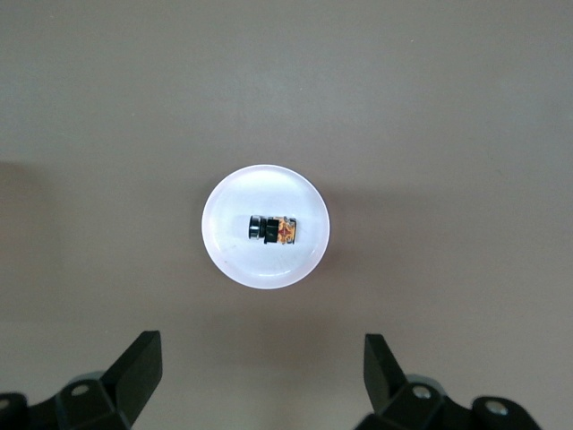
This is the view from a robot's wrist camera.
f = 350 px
Operator: With a tolerance of 3 centimetres, is the gripper pointed at the white plate at (263, 190)?
(a) No
(b) Yes
Robot: a
